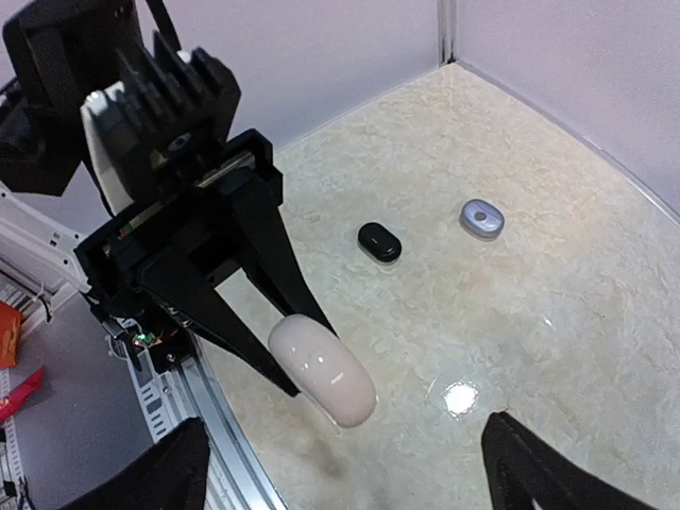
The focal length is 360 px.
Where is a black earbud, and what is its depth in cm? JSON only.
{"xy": [379, 241], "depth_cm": 47.7}
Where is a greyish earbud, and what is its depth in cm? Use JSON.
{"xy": [481, 217], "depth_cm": 46.2}
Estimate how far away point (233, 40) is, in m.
0.48
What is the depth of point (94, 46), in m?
0.12
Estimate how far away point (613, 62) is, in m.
0.41
